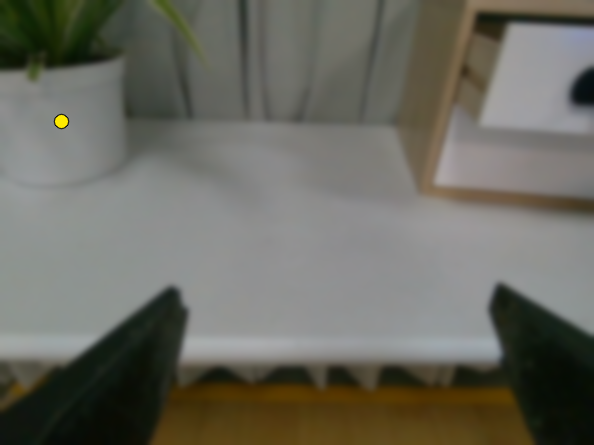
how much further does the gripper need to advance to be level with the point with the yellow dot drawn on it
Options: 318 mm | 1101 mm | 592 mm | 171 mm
318 mm
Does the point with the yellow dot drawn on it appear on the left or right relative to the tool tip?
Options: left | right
left
